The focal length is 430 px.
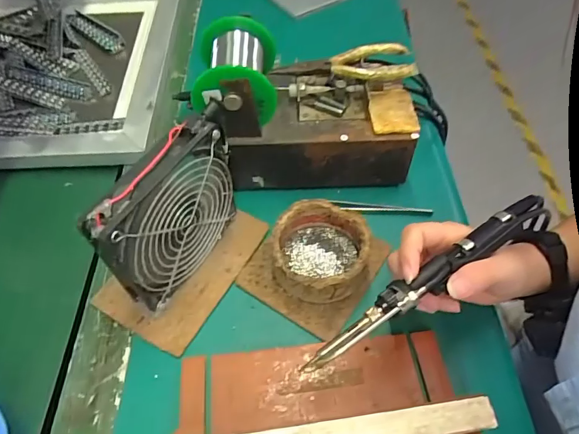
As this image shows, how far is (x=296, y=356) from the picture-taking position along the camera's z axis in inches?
13.15

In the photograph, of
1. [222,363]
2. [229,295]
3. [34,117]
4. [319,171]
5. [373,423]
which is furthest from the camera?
[34,117]

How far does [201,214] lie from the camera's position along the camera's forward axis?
351 mm

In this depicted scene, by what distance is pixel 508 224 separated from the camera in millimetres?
307

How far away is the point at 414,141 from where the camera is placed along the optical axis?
0.388m

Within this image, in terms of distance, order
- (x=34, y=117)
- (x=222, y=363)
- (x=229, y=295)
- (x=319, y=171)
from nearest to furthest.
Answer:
(x=222, y=363), (x=229, y=295), (x=319, y=171), (x=34, y=117)

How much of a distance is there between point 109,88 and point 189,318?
33.5 cm

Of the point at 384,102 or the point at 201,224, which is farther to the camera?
the point at 384,102

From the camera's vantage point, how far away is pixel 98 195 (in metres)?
0.458

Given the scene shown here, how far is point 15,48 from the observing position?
0.573m

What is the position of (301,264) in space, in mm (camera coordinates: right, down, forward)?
(11, 42, 376)

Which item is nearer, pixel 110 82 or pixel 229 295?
pixel 229 295

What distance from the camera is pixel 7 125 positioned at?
1.592 ft

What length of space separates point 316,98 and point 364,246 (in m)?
0.149

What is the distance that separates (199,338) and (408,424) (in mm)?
169

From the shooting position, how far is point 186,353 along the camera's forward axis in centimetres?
33.9

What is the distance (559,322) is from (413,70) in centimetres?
24.7

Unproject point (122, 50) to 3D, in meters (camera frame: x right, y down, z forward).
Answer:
(-0.230, -0.230, 0.588)

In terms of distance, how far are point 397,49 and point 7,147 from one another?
414 mm

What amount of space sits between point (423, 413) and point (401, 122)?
242mm

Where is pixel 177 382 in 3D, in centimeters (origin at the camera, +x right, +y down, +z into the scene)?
(-8.7, 12.8, 32.9)

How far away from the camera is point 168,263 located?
0.336 meters

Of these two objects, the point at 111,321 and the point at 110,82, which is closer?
the point at 111,321
